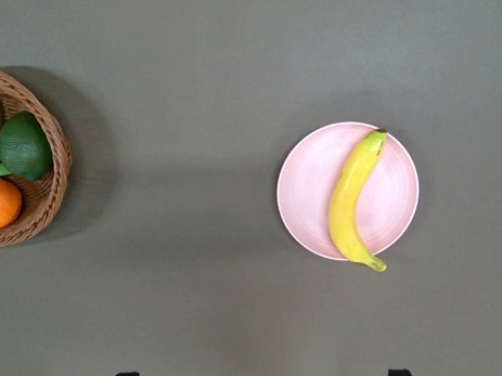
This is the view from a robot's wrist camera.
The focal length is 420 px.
4 cm: is the green fruit at (23, 144) wider than that? Write 1 for yes and 0 for no. -> 1
